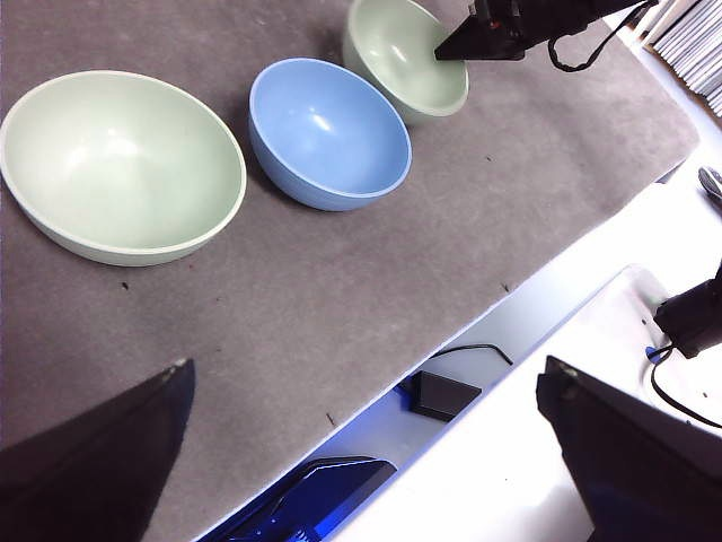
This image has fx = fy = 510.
Projected onto the approach axis, the distance from the fingertips to the blue bowl located at [329, 140] comes to 0.361 metres.
Along its own axes, the gripper should go toward the blue bowl located at [329, 140] by 0.036 metres to the left and 0.021 metres up.
Looking through the wrist camera, the vertical separation between the gripper's forward line and the pale green bowl located at [119, 164] is 0.016 metres up.
Relative to the end effector, the pale green bowl located at [119, 164] falls on the left.
